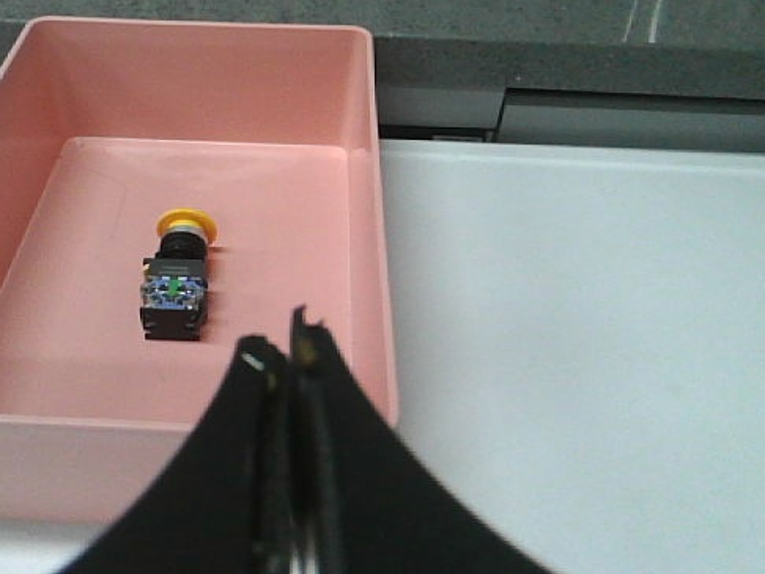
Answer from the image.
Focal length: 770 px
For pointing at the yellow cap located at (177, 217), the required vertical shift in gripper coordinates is down.
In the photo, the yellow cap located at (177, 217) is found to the left of the gripper.
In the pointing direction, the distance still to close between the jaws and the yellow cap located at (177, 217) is 350 mm.
